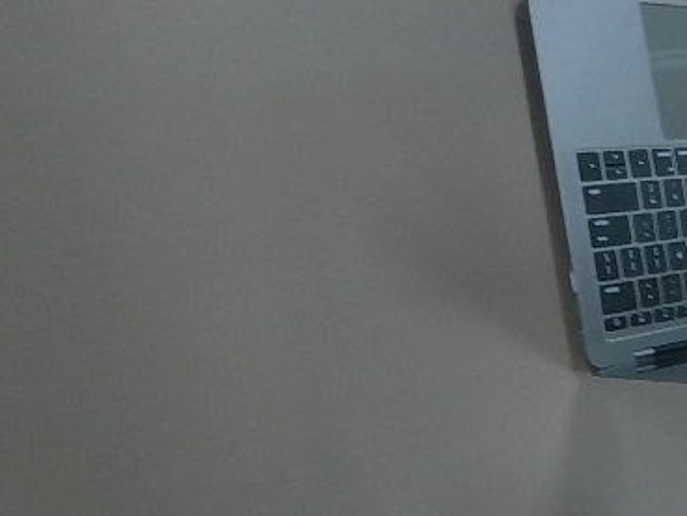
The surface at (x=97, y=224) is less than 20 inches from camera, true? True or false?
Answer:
true
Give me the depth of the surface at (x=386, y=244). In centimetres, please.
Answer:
41.2 centimetres
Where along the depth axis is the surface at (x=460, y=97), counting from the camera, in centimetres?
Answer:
44.6 centimetres
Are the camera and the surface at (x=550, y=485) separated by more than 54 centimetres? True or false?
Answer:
false
